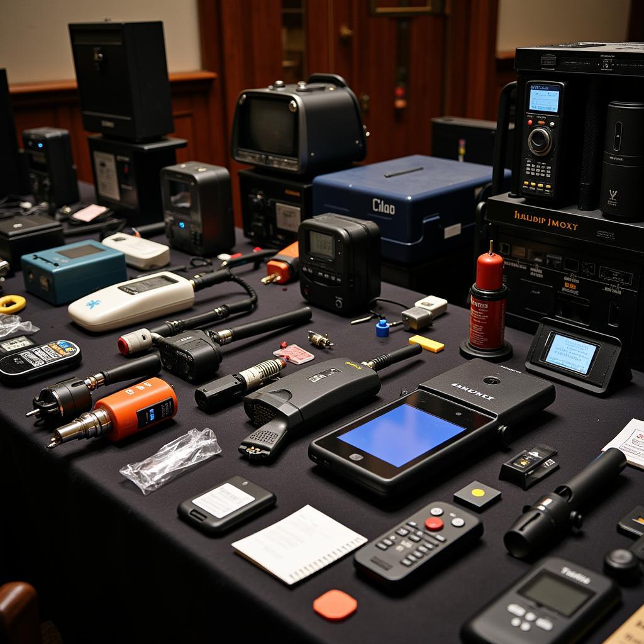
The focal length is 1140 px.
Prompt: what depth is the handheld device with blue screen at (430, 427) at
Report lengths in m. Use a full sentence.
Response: Seen from the camera, the handheld device with blue screen at (430, 427) lies at a depth of 1.29 metres.

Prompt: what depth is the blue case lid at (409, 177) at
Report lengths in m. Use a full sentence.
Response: Seen from the camera, the blue case lid at (409, 177) lies at a depth of 1.90 metres.

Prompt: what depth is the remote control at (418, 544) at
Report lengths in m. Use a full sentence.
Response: Seen from the camera, the remote control at (418, 544) lies at a depth of 1.12 metres.

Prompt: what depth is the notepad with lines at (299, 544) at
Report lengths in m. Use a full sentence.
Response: Seen from the camera, the notepad with lines at (299, 544) lies at a depth of 1.15 metres.

